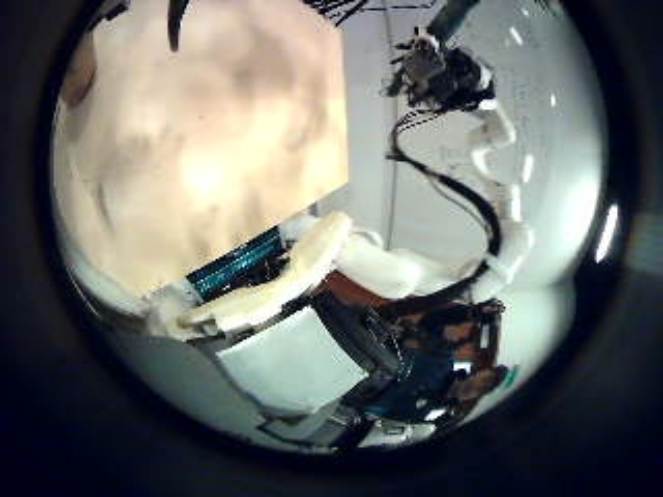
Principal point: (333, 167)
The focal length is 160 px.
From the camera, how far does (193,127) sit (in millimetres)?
230

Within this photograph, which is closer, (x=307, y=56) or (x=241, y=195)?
(x=241, y=195)

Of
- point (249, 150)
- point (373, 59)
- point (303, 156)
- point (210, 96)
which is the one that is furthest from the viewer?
point (373, 59)

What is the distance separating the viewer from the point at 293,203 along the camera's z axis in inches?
19.22

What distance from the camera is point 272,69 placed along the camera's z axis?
14.48 inches

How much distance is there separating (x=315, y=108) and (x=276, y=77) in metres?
0.193

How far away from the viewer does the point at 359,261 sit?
0.328m

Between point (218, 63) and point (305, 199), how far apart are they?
0.471 meters

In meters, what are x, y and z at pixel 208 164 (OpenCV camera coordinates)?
(-0.255, -0.007, 0.264)

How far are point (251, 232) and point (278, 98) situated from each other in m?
0.371

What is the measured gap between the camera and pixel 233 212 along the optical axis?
0.315 meters

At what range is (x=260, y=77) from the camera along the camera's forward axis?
0.342m

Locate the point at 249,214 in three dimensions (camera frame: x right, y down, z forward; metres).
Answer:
(-0.210, 0.116, 0.355)

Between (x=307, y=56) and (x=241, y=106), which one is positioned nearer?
(x=241, y=106)

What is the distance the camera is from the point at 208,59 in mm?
222

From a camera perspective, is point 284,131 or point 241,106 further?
point 284,131

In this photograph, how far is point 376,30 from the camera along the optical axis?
2.924ft

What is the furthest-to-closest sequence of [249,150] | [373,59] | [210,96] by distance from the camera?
1. [373,59]
2. [249,150]
3. [210,96]

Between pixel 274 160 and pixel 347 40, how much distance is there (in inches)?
47.09

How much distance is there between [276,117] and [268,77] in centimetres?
11.0

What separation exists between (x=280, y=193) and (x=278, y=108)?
0.242 metres

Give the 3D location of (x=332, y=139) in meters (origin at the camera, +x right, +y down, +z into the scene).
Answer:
(-0.006, -0.119, 0.659)

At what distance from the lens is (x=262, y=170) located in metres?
0.382
